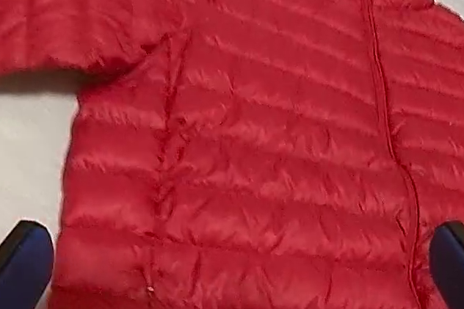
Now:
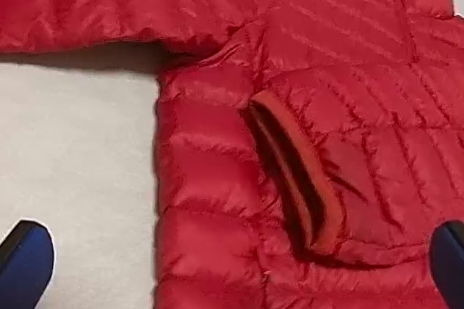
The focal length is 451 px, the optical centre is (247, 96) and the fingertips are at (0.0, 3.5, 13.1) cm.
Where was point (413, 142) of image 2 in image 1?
[340, 150]
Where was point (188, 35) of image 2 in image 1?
[90, 61]
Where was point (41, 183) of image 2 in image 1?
out of view
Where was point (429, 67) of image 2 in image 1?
[390, 64]
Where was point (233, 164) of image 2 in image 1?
[130, 182]
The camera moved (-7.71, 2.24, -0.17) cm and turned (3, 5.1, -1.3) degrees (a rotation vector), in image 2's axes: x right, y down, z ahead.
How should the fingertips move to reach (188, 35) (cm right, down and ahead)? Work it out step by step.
Match in image 1: (90, 61)
Lens distortion: small
With the camera's turn undone = (90, 61) rotated by (-3, -5.1, 1.3) degrees = (45, 80)
Disparity in x = 45 - 188 = -143 px
Pixels from centre = 45 - 247 = -202 px
Depth = (focal length * move right - pixels from centre * move ahead) / disparity = (451 * (-7.71) - (-202) * (-0.17)) / (-143) = (-3477.21 - 34.34) / (-143) = -3511.55 / (-143) = 24.6 cm
Right of the camera = (x - centre x) * depth / focal length = (188 - 247) * 24.6 / 451 = -3.2 cm
Down from the camera = (y - centre y) * depth / focal length = (35 - 96) * 24.6 / 451 = -3.3 cm
Offset = (right, down, depth) - fingertips = (-3.2, -3.3, 24.6) - (0.0, 3.5, 13.1) = (-3.2, -6.8, 11.5) cm
Is that point where the fingertips would close? no
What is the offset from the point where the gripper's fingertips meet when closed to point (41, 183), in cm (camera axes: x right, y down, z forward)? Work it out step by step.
Match in image 1: out of view, so can't triangulate
Estimated depth ≈ 18.9 cm
Right of the camera ≈ -9.4 cm
Down from the camera ≈ 4.0 cm
Offset = (right, down, depth) - fingertips = (-9.4, 4.0, 18.9) - (0.0, 3.5, 13.1) = (-9.4, 0.5, 5.8) cm
Is that point where the fingertips would close? no
